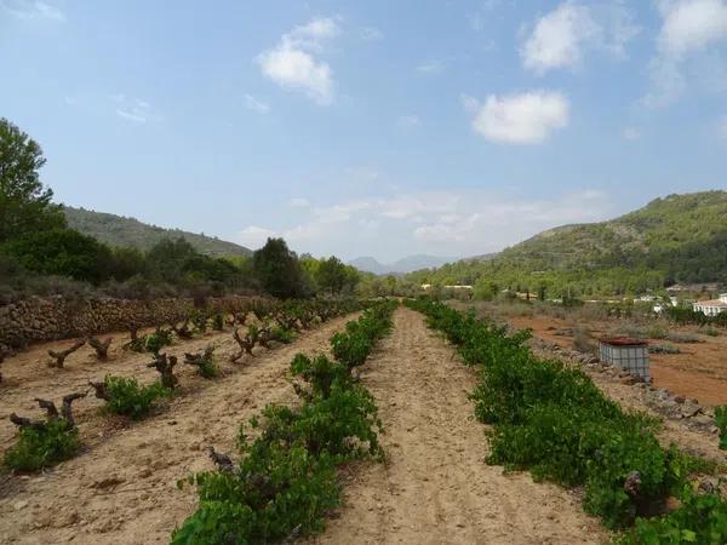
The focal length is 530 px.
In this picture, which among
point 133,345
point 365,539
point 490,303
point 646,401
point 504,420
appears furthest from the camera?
point 490,303

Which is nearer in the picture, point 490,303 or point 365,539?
point 365,539

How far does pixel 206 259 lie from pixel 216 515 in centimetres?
3504

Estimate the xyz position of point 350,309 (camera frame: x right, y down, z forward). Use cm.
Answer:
(-98, 284, 4047)

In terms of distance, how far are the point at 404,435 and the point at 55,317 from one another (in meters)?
11.8

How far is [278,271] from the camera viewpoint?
40281 mm

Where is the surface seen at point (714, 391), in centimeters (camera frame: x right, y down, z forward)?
(802, 273, 1206)

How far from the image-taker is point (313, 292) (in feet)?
158

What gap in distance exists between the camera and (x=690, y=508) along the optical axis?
9.53ft

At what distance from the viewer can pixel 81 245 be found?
20438mm

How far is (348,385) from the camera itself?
25.3 ft

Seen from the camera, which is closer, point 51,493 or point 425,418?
point 51,493

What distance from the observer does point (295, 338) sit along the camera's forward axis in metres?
17.6

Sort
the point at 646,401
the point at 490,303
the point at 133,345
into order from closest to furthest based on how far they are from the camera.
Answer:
the point at 646,401
the point at 133,345
the point at 490,303

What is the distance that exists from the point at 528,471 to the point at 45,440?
4791 mm

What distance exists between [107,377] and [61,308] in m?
8.59

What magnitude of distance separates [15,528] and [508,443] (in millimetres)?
4264

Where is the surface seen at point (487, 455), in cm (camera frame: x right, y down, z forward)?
(128, 188, 541)

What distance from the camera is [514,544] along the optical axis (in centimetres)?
362

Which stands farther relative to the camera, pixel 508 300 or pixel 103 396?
pixel 508 300

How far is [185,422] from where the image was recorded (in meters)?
6.70

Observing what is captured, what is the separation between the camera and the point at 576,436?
4.64 meters

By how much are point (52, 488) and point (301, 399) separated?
3.86m
